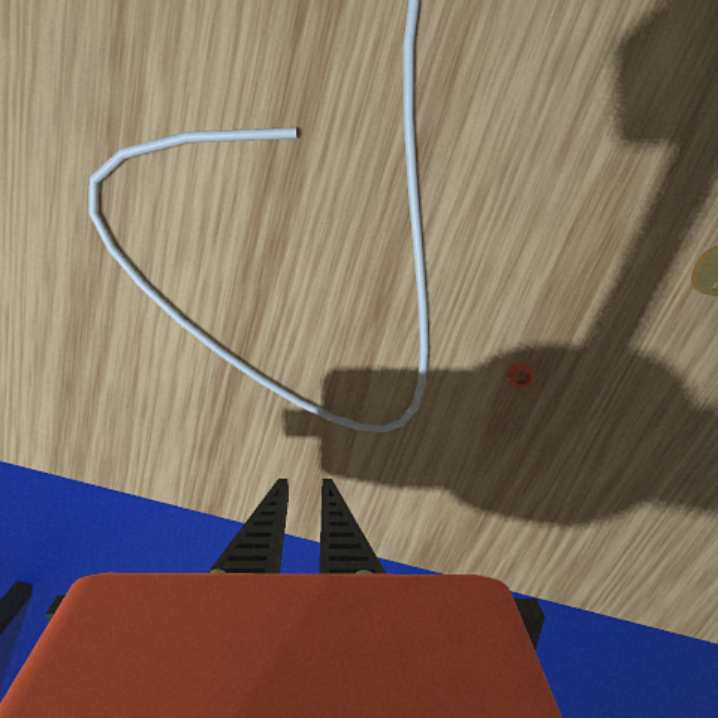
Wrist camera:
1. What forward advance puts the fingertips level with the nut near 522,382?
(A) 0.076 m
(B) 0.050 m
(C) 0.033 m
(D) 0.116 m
B
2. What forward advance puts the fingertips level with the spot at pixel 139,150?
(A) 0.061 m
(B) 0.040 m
A
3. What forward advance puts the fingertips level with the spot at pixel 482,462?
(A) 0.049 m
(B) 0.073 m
A
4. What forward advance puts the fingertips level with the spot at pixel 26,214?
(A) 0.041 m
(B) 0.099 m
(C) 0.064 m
C
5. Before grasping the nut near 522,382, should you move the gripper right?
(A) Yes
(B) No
A
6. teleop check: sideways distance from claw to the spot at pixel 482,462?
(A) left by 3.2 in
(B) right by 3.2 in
B
